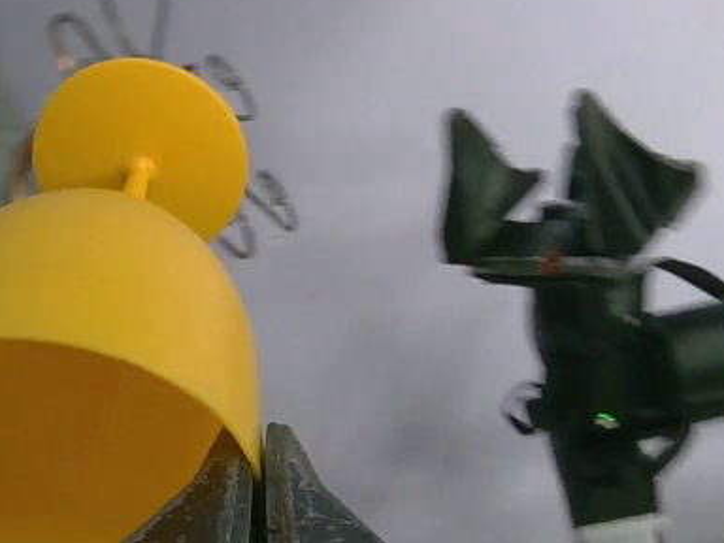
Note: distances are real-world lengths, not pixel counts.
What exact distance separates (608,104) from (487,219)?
43.0cm

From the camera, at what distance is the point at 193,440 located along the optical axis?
155 millimetres

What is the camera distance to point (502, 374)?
2.754ft

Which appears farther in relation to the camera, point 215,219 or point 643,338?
point 643,338

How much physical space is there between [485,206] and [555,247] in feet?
0.139

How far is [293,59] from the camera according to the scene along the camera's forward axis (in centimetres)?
82.7

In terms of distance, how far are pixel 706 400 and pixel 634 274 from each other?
0.295 ft

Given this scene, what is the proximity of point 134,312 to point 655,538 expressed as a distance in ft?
1.572

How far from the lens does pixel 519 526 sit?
0.869 m

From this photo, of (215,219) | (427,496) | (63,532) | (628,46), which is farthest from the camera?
(427,496)

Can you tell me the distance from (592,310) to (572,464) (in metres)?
0.114

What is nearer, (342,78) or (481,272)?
(481,272)

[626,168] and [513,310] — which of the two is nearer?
[626,168]

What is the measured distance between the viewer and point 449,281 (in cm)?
83.3

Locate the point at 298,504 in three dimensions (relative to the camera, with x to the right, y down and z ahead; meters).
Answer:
(-0.008, 0.031, 0.095)

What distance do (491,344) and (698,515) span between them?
1.015 ft

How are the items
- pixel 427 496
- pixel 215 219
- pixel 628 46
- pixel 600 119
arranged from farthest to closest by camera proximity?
pixel 427 496
pixel 628 46
pixel 600 119
pixel 215 219

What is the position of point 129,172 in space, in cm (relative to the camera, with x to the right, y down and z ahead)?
(-7.7, -3.3, 24.0)

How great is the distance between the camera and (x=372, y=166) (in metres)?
0.829

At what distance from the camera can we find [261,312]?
885mm

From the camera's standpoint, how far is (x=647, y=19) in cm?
76.4

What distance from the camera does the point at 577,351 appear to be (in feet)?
1.418

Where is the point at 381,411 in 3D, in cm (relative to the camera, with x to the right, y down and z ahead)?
(2.3, 16.7, 87.6)
